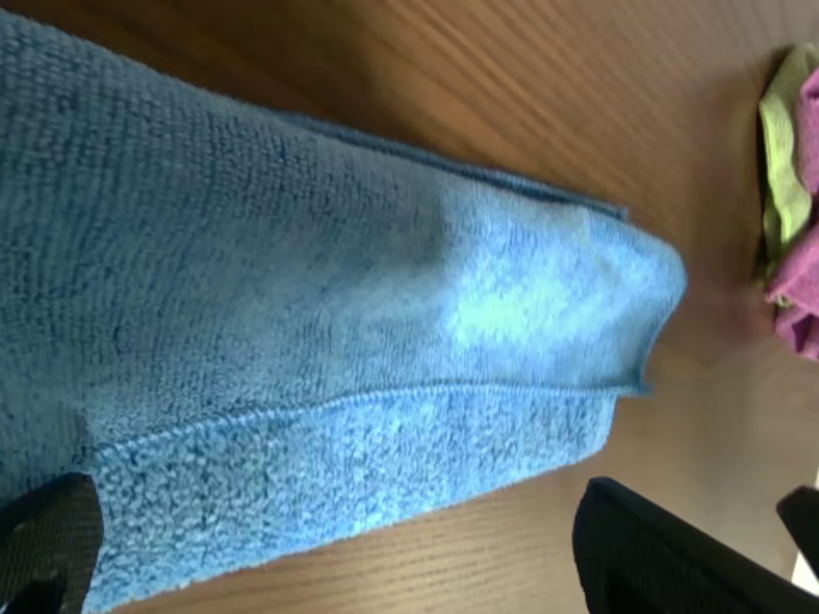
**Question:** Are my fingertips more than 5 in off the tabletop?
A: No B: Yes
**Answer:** A

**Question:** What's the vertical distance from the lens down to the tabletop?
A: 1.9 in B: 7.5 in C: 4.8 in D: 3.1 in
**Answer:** C

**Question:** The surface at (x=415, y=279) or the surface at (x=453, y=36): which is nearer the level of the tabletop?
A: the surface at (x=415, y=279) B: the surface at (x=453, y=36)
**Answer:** B

